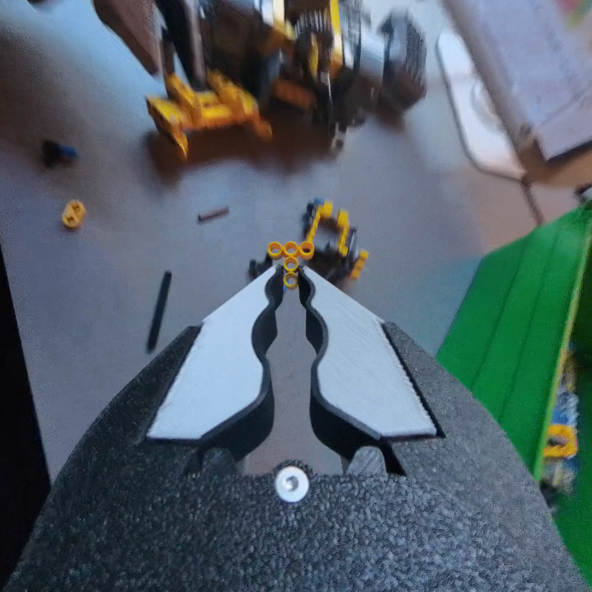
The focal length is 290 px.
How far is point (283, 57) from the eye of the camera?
0.675 feet

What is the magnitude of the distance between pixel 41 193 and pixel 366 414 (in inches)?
8.13

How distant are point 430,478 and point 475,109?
1.720ft

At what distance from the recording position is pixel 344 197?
0.27m

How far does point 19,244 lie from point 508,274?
372 millimetres

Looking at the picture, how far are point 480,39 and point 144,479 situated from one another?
47.1cm

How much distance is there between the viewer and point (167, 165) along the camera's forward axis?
202mm

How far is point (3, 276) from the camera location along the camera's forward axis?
201 mm

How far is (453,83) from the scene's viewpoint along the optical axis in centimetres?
41.3

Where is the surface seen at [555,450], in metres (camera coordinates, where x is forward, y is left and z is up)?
(0.245, -0.219, -0.131)

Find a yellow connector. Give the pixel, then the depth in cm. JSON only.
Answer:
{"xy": [73, 214], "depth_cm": 16.5}

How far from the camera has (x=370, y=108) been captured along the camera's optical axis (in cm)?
25.9

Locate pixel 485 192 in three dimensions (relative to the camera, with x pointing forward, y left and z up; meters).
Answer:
(0.380, -0.246, 0.133)

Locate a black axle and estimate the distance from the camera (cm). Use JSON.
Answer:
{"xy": [159, 311], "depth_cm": 17.3}

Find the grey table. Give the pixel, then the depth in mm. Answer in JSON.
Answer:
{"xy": [97, 289], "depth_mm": 164}

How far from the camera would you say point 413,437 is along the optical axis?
6.4cm

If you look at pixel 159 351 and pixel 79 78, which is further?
pixel 79 78

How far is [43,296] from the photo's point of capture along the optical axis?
0.15 m

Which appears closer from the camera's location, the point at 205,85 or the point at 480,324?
the point at 205,85

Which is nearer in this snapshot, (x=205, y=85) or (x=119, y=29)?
(x=119, y=29)
